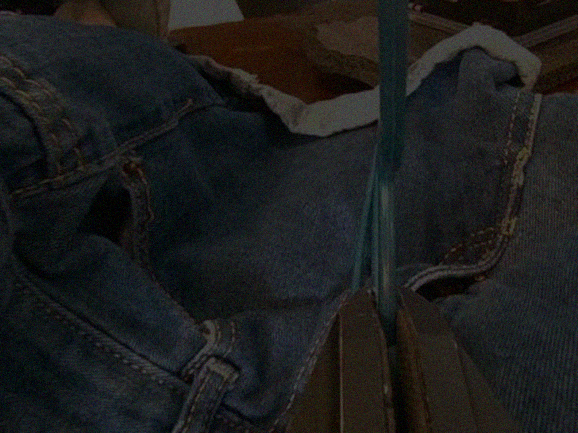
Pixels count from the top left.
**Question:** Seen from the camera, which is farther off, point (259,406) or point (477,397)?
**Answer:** point (259,406)

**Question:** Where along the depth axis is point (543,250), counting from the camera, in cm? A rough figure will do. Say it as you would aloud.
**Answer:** fifteen centimetres

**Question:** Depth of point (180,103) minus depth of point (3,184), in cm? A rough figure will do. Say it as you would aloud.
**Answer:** eight centimetres

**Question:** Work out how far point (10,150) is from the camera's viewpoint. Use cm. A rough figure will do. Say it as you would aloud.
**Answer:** fourteen centimetres

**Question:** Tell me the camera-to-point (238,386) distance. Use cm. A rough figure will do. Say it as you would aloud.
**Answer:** fourteen centimetres

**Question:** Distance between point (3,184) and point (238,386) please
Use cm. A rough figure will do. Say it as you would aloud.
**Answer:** seven centimetres

